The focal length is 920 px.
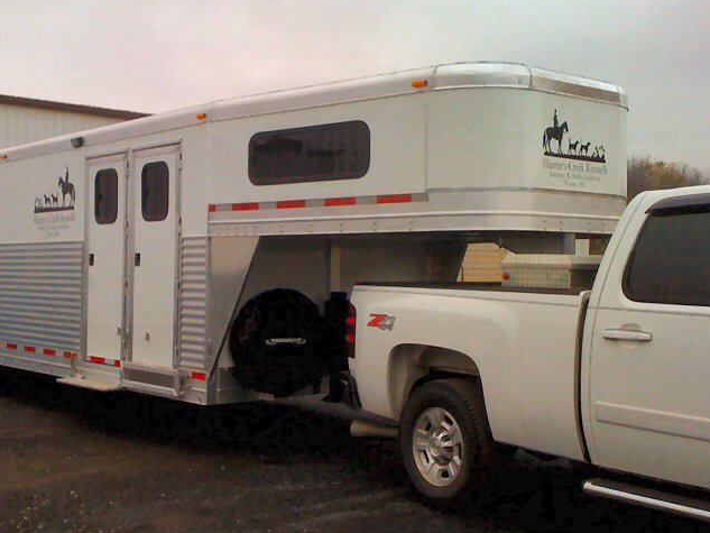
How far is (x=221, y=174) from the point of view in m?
8.08

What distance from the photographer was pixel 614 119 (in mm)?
7653

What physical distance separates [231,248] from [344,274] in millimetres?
1393

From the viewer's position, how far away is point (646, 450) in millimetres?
5158

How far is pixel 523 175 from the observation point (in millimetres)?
6790

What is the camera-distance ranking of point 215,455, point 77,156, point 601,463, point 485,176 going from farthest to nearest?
point 77,156
point 215,455
point 485,176
point 601,463

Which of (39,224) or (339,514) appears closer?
(339,514)

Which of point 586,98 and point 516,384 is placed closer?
point 516,384

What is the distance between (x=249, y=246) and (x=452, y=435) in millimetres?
2627

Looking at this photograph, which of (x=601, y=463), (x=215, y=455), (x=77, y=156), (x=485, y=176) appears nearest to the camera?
(x=601, y=463)

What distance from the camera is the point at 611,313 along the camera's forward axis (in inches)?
211

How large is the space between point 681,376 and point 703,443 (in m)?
0.36

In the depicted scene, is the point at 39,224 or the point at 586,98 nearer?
the point at 586,98

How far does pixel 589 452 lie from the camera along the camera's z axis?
5.51 meters

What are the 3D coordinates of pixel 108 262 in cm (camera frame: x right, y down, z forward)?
(-253, -5, 937)

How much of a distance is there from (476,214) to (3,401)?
282 inches

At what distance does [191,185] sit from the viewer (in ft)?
27.5

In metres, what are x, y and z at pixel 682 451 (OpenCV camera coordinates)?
(1.74, 0.98, 4.97)

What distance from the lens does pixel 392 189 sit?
7005 millimetres

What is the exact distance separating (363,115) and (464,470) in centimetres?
278

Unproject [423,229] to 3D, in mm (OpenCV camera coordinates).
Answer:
(503, -273, 6828)

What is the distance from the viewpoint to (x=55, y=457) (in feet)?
26.5

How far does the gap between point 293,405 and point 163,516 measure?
15.8ft
